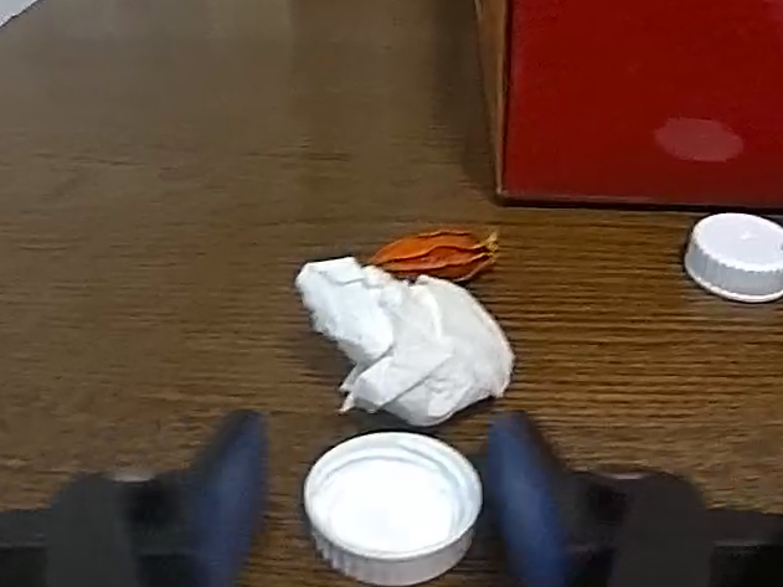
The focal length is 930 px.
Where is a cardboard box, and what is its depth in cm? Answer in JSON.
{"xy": [653, 86], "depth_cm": 23.7}
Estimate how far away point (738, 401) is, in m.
0.189
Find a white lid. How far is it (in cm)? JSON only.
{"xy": [391, 500], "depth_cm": 15.3}
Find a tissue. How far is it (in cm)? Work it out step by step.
Pixel: (426, 354)
Edge pixels: (313, 326), (511, 368)
Span in pixels = sqrt((511 - 313)**2 + (368 - 326)**2) = 202 px
Physical span ~ 4.1 cm
Distance from the camera = focal length * physical span / span in pixels = 930 * 4.1 / 202 = 18.9 cm
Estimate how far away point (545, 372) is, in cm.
20.0
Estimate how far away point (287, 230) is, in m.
0.255
